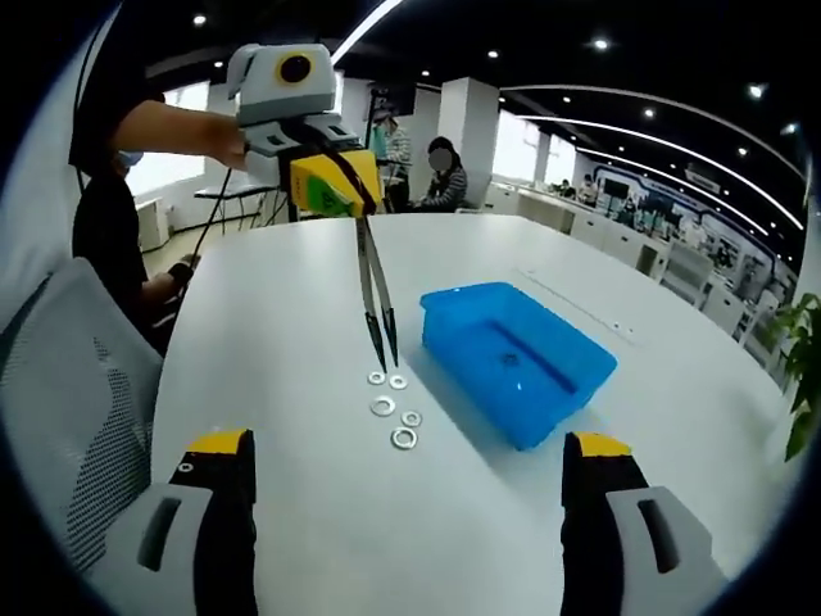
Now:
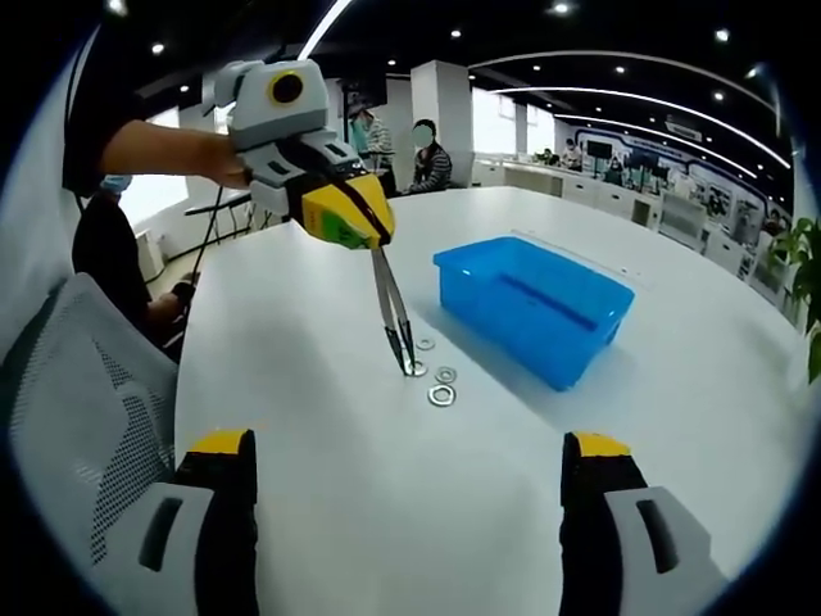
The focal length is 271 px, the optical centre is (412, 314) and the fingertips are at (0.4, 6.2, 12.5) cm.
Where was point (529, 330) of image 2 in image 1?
[504, 384]
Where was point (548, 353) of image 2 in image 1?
[518, 410]
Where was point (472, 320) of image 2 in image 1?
[450, 365]
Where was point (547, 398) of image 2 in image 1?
[507, 456]
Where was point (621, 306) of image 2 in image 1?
[602, 372]
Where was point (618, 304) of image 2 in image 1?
[600, 370]
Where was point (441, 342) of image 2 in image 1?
[414, 383]
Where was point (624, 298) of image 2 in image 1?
[606, 364]
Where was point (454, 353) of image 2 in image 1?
[425, 397]
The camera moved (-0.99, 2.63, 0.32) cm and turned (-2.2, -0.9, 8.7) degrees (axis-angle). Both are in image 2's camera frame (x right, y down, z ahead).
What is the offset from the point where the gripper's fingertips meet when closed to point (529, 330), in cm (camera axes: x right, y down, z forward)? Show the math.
Match in image 1: (504, 384)
Lens distortion: too large to triangulate
Estimated depth ≈ 18.5 cm
Right of the camera ≈ 8.6 cm
Down from the camera ≈ 1.2 cm
Offset = (right, down, depth) − fingertips = (8.6, 1.2, 18.5) − (0.4, 6.2, 12.5) = (8.2, -5.0, 6.0) cm
Is that point where the fingertips would close? no
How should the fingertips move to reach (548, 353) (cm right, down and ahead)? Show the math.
Match in image 1: (518, 410)
Lens distortion: too large to triangulate
Estimated depth ≈ 17.4 cm
Right of the camera ≈ 9.7 cm
Down from the camera ≈ 2.8 cm
Offset = (right, down, depth) − fingertips = (9.7, 2.8, 17.4) − (0.4, 6.2, 12.5) = (9.3, -3.4, 4.9) cm
Is that point where the fingertips would close? no
